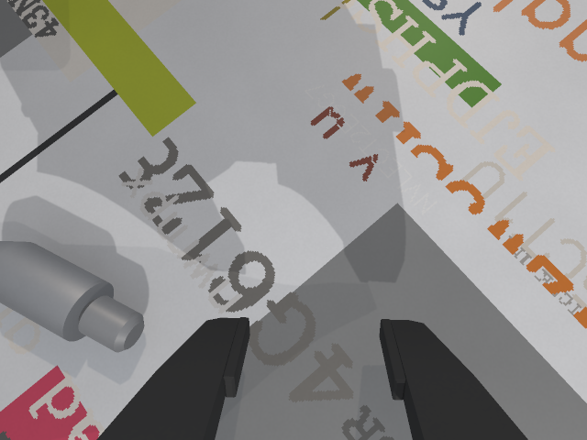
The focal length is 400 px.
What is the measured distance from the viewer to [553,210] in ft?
0.362

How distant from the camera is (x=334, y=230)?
11.5 cm

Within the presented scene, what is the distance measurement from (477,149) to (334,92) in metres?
0.046

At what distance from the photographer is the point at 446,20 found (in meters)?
0.127

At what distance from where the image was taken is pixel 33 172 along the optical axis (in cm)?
12.9

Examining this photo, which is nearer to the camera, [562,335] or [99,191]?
[562,335]

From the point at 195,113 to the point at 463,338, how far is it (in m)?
0.102

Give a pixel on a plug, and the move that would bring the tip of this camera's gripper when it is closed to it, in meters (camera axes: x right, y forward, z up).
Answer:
[56,294], offset (-0.063, 0.005, 0.007)

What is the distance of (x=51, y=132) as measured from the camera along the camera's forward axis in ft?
0.432

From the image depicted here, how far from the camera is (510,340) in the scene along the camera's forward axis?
10.4cm

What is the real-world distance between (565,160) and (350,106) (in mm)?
64

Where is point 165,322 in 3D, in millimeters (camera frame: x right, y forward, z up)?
(-36, 115, -29)

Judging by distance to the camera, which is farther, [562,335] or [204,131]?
[204,131]

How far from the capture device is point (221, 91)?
0.423 feet

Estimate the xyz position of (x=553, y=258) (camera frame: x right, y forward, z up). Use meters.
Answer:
(0.071, 0.108, -0.010)

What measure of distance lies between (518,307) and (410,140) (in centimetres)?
5.5

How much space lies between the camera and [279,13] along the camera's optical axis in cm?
13.3
